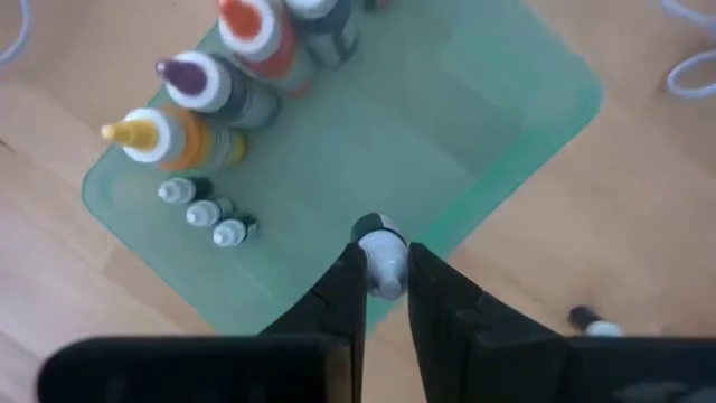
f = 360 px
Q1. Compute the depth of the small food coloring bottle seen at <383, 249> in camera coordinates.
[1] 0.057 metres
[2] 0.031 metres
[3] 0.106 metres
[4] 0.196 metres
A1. 3

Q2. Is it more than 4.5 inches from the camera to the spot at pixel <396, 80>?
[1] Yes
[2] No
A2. 1

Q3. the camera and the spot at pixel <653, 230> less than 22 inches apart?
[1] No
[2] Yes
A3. 2

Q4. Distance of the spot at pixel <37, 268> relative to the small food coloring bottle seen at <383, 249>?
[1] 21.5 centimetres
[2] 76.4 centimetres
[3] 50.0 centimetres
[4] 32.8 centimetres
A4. 4

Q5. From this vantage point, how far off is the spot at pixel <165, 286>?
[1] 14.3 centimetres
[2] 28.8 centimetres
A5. 2

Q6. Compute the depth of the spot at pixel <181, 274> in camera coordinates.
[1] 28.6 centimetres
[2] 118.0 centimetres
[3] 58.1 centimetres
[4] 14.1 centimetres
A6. 1

